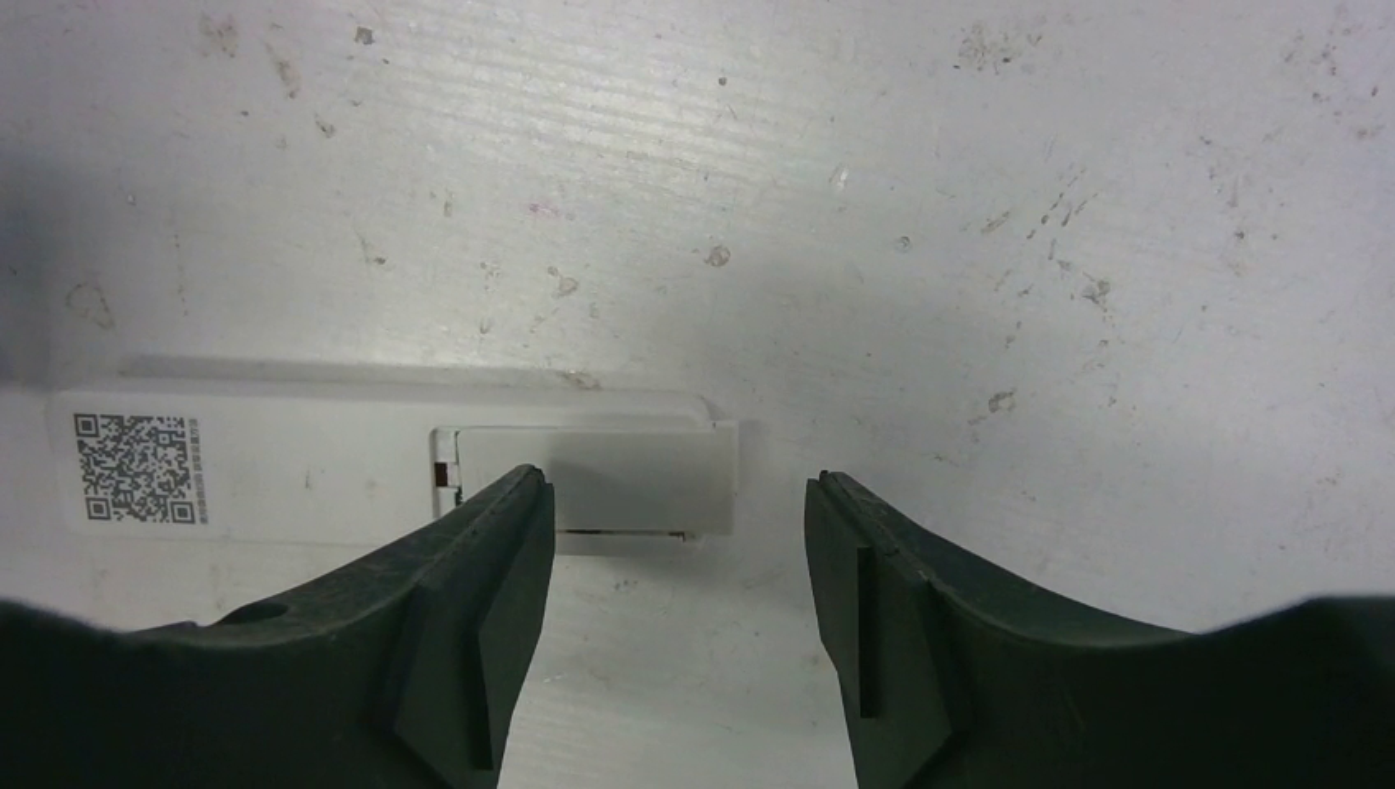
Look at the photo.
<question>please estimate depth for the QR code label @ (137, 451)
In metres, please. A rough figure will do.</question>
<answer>about 0.16 m</answer>
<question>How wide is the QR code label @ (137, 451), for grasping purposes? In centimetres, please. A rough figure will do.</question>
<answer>about 3 cm</answer>
